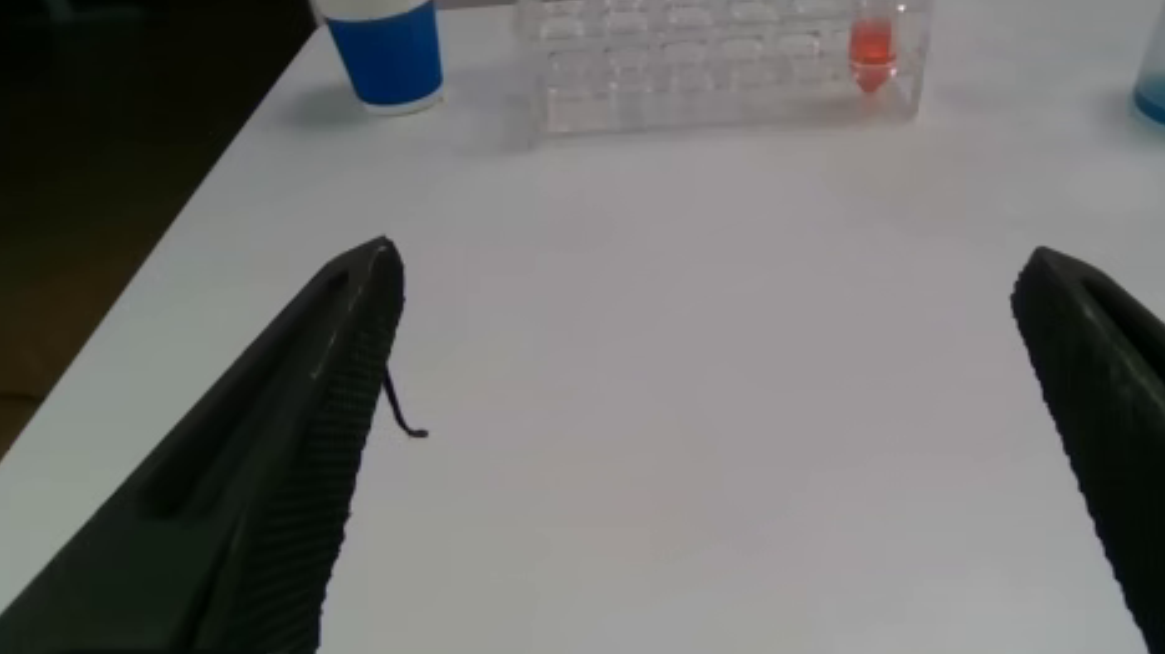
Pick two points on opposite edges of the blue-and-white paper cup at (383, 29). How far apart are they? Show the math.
Real size ≈ 6.4 cm
Edge pixels: (331, 35), (435, 24)
Size in pixels = √((435 − 331)² + (35 − 24)²) = 105 px
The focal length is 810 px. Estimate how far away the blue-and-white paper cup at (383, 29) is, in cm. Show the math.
Depth = focal length × real size / size in pixels = 810 × 6.4 / 105 = 49.4 cm
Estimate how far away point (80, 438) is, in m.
0.333
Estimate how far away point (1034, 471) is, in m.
0.289
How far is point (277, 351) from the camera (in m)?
0.092
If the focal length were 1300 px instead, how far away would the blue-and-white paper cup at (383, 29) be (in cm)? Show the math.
Depth = focal length × real size / size in pixels = 1300 × 6.4 / 105 = 79.2 cm
